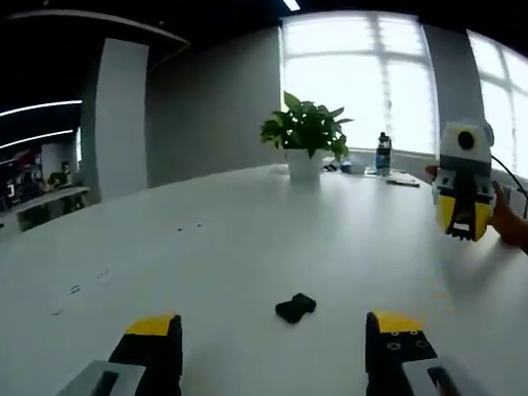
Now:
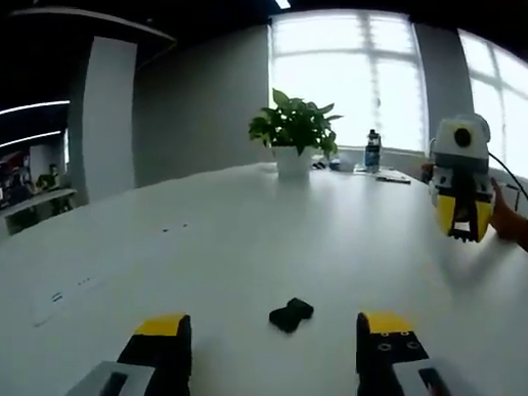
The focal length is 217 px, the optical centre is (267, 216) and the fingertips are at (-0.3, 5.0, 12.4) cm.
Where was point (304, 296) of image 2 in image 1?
[309, 293]
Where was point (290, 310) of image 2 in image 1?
[294, 304]
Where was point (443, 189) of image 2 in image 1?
[445, 190]
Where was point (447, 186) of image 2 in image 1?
[449, 187]
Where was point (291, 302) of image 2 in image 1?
[296, 297]
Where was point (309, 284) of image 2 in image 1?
[316, 285]
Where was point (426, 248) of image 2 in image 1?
[432, 250]
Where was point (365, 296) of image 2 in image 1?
[375, 299]
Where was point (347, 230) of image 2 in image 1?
[357, 234]
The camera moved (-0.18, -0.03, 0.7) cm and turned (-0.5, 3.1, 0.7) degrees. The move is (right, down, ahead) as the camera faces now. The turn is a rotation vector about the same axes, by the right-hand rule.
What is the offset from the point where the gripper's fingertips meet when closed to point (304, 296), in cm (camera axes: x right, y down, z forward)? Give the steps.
In image 1: (309, 293)
Lens distortion: small
With the camera's turn undone = (309, 293) rotated by (0.5, -3.1, -0.7) degrees = (298, 290)
Parallax in x = 298 - 304 = -6 px, too small to triangulate
Estimated depth ≈ 17.3 cm
Right of the camera ≈ 3.1 cm
Down from the camera ≈ 6.8 cm
From the fingertips = (right, down, depth) - fingertips = (3.1, 6.8, 17.3) - (-0.3, 5.0, 12.4) = (3.4, 1.8, 4.9) cm
Is that point where the fingertips would close? no
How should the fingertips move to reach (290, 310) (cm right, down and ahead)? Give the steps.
In image 1: (294, 304)
Lens distortion: small
With the camera's turn undone = (294, 304) rotated by (0.5, -3.1, -0.7) degrees = (283, 301)
Parallax in y = 301 - 310 = -9 px, too small to triangulate
Estimated depth ≈ 14.9 cm
Right of the camera ≈ 1.7 cm
Down from the camera ≈ 6.9 cm
From the fingertips = (right, down, depth) - fingertips = (1.7, 6.9, 14.9) - (-0.3, 5.0, 12.4) = (2.0, 1.9, 2.5) cm
Is that point where the fingertips would close? no
